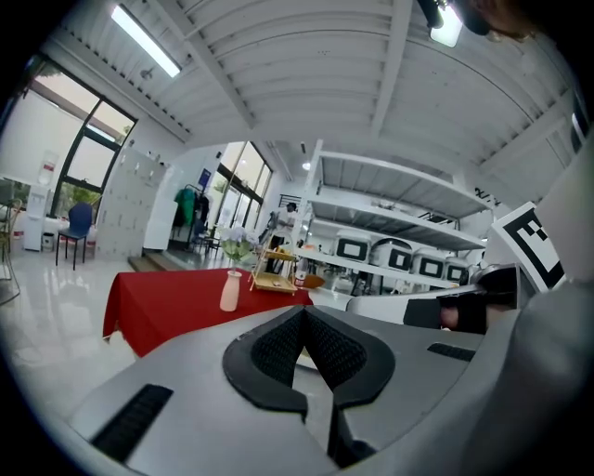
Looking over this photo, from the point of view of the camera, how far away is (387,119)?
130.6cm

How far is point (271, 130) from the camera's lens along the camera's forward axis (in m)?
1.862

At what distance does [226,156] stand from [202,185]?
147.6 cm

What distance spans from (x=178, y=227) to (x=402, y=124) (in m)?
4.437

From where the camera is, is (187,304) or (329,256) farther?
(329,256)

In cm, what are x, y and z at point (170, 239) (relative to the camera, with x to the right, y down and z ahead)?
(-286.8, 4.6, 243.4)

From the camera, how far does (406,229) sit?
1.125m

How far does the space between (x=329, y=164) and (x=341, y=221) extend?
0.636 metres

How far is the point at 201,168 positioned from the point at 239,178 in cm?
185.9

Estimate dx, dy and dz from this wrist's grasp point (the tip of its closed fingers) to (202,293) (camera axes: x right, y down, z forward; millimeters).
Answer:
(-389, 165, 351)

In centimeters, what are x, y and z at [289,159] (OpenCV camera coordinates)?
(-56.3, -374.2, 622.7)

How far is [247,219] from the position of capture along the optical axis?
223.42 inches

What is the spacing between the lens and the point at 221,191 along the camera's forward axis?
13.532ft

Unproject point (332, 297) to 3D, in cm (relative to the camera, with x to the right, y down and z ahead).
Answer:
(30.3, 56.8, 125.8)

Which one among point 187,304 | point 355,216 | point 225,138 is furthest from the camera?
point 225,138

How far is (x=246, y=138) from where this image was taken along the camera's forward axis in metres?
2.065

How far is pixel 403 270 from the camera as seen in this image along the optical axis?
0.962 meters

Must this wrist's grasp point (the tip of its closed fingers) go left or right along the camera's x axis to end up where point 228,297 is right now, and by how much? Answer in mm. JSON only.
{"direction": "left", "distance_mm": 242}

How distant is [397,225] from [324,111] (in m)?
1.732

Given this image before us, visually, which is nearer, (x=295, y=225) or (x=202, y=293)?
(x=202, y=293)

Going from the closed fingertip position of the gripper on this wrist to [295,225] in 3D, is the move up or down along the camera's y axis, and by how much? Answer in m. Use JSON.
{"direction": "up", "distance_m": 0.141}

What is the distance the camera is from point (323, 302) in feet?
3.359

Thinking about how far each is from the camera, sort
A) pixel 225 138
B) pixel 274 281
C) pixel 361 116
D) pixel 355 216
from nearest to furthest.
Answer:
pixel 274 281 < pixel 355 216 < pixel 361 116 < pixel 225 138

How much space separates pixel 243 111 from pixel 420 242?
9.795 ft

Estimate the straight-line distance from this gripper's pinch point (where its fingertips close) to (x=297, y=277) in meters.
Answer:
1.067

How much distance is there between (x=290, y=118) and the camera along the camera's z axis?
1.751 meters

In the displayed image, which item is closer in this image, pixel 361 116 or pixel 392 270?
pixel 392 270
